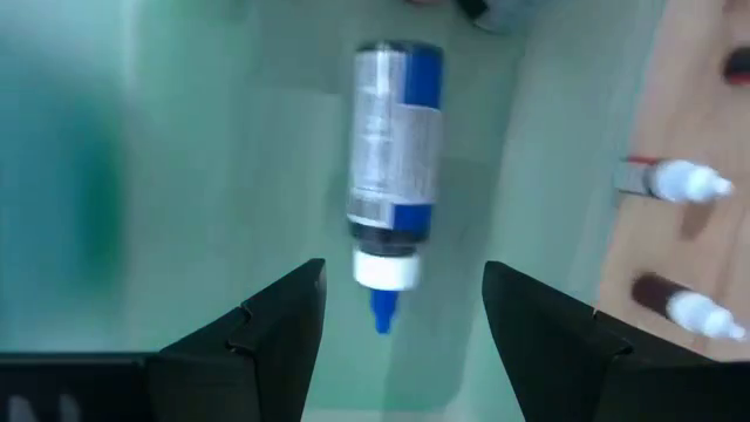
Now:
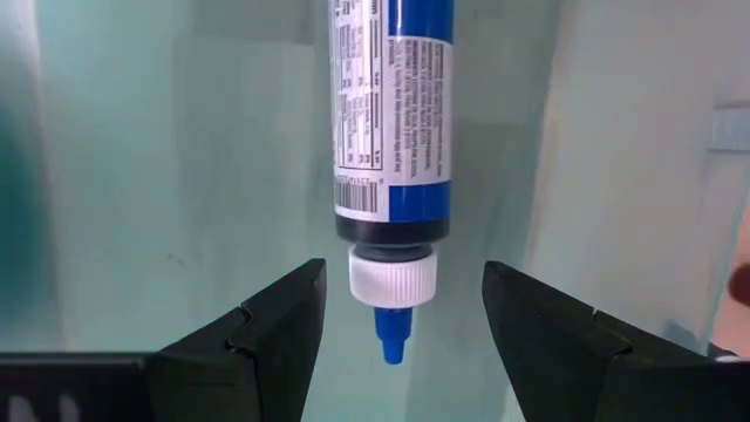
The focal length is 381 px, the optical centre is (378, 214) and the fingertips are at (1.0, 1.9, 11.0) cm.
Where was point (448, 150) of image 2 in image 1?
[434, 181]
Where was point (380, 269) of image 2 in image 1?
[377, 260]
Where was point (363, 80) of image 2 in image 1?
[380, 132]
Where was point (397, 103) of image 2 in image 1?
[402, 149]
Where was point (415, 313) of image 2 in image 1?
[401, 296]
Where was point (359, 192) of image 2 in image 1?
[370, 207]
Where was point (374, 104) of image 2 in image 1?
[387, 149]
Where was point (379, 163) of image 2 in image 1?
[386, 188]
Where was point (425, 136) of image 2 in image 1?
[420, 172]
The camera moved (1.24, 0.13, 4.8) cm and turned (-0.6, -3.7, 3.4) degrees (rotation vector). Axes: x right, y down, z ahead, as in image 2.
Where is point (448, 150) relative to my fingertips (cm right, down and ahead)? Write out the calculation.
Same point in image 1: (434, 181)
Lens distortion: small
Corrected for the turn = (434, 181) rotated by (0.6, 3.7, -3.4) degrees = (457, 173)
Shift in y = 173 - 150 = 23 px
Pixels from centre = 173 - 214 = -41 px
Depth = (focal length * move down - pixels from centre * move ahead) / shift = (381 * 0.13 - (-41) * 4.8) / 23 = (49.53 - (-196.8)) / 23 = 246.33 / 23 = 10.7 cm
Right of the camera = (x - centre x) * depth / focal length = (448 - 378) * 10.7 / 381 = 2.0 cm
Down from the camera = (y - centre y) * depth / focal length = (150 - 214) * 10.7 / 381 = -1.8 cm
From the fingertips = (right, down, depth) - fingertips = (2.0, -1.8, 10.7) - (1.0, 1.9, 11.0) = (1.0, -3.7, -0.3) cm
Between the fingers? no
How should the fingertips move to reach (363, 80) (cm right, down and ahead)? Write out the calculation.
Same point in image 1: (380, 132)
Lens distortion: small
Corrected for the turn = (380, 132) rotated by (0.6, 3.7, -3.4) degrees = (400, 127)
Shift in y = 127 - 80 = 47 px
Pixels from centre = 127 - 214 = -87 px
Depth = (focal length * move down - pixels from centre * move ahead) / shift = (381 * 0.13 - (-87) * 4.8) / 47 = (49.53 - (-417.6)) / 47 = 467.13 / 47 = 9.9 cm
Right of the camera = (x - centre x) * depth / focal length = (363 - 378) * 9.9 / 381 = -0.4 cm
Down from the camera = (y - centre y) * depth / focal length = (80 - 214) * 9.9 / 381 = -3.5 cm
From the fingertips = (right, down, depth) - fingertips = (-0.4, -3.5, 9.9) - (1.0, 1.9, 11.0) = (-1.4, -5.4, -1.1) cm
Between the fingers? no
